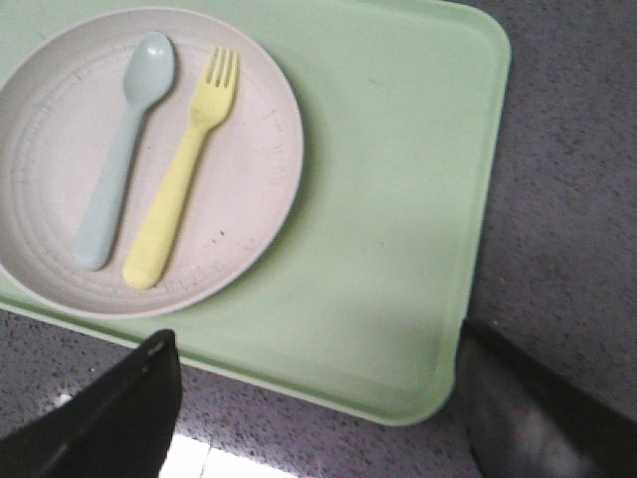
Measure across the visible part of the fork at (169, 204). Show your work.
Physical size ≈ 16.4 cm
Endpoints: (135, 288), (232, 51)
Apparent size = √((232 - 135)² + (288 - 51)²) = 256 px
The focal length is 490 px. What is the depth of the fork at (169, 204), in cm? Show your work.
Distance = focal length × physical size / apparent size = 490 × 16.4 / 256 = 31.4 cm
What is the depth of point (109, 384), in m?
0.087
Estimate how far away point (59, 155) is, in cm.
31.9
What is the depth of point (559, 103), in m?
0.322
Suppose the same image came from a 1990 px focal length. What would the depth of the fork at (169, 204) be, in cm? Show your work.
Distance = focal length × physical size / apparent size = 1990 × 16.4 / 256 = 127.5 cm
